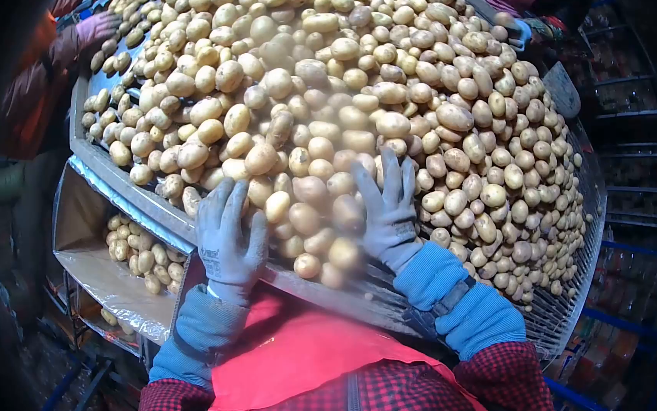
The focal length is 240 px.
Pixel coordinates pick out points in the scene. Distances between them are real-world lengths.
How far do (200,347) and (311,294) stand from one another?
19.1cm

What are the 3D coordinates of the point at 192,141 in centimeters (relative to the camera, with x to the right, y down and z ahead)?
(-20.9, -9.8, 31.1)

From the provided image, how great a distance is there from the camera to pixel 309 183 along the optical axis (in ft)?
1.073

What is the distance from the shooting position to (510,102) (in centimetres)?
32.6

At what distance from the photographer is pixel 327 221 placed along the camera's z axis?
1.175ft

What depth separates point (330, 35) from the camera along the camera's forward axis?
362 mm

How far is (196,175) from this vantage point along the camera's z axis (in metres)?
0.345

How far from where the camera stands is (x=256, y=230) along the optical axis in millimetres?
302

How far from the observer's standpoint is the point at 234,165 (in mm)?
327

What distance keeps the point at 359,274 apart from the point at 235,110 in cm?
35.1

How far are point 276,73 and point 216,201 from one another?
218 millimetres

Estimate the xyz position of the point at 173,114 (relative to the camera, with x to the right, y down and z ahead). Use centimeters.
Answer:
(-26.4, -15.6, 32.0)

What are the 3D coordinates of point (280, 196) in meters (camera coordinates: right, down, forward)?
(-0.070, -0.013, 0.338)

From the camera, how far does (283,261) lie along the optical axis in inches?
15.79

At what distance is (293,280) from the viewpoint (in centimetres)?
34.8

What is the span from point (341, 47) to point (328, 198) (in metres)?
0.259

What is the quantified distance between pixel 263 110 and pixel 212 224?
8.45 inches

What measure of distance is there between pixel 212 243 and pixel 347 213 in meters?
0.193
